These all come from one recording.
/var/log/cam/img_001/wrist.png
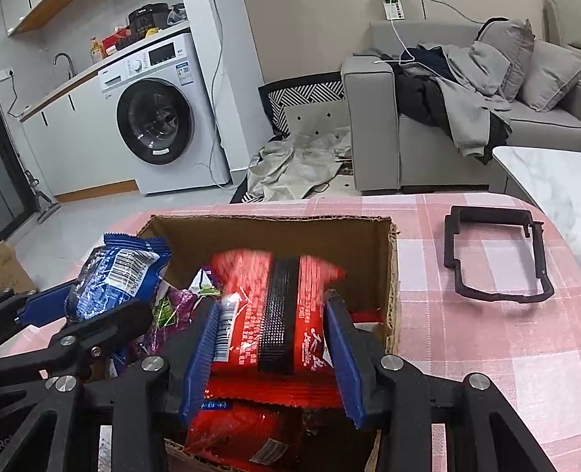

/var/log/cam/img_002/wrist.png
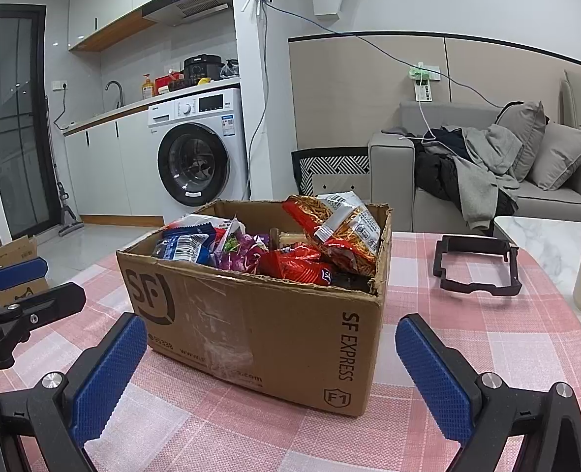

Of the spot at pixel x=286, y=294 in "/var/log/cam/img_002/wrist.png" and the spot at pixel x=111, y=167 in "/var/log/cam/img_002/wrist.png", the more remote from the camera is the spot at pixel x=111, y=167 in "/var/log/cam/img_002/wrist.png".
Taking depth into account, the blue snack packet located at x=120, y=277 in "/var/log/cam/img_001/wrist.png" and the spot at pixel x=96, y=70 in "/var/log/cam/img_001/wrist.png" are 6 feet apart.
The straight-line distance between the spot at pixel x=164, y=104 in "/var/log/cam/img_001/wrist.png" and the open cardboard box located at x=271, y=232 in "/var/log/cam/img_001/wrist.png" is 5 feet.
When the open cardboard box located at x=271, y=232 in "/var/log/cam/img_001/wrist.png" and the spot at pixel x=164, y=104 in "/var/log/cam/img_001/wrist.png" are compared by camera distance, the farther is the spot at pixel x=164, y=104 in "/var/log/cam/img_001/wrist.png".
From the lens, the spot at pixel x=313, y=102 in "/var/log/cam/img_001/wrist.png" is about 5 feet away.
